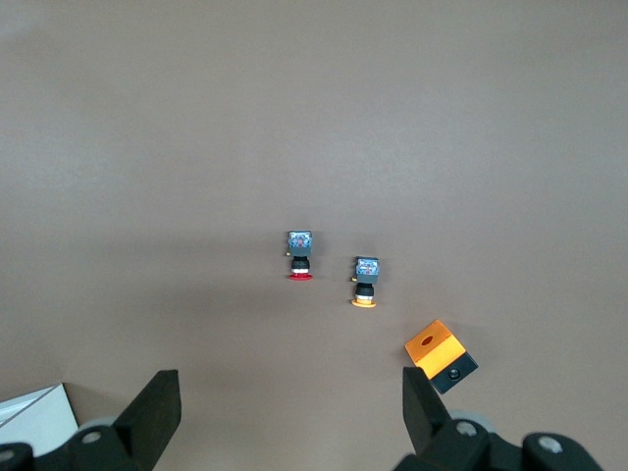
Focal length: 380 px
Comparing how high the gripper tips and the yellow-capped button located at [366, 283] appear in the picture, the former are lower.
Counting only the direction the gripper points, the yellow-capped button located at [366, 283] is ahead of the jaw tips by 43 centimeters.
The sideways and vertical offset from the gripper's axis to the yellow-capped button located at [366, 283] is 9 centimeters to the right and 6 centimeters down.
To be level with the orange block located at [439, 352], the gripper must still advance 37 centimeters.
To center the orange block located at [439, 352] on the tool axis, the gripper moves 19 centimeters to the right and 15 centimeters down.
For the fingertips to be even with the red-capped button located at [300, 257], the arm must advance 43 centimeters.
